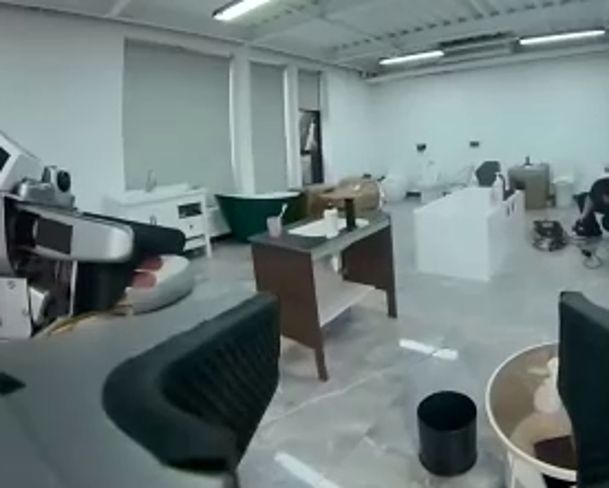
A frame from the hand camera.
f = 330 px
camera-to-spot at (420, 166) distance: 6.21 m
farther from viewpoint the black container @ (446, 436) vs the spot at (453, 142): The spot at (453, 142)
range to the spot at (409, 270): 3.17 m
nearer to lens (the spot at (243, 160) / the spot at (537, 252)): The spot at (537, 252)
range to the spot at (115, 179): 3.84 m
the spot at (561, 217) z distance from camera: 3.76 m
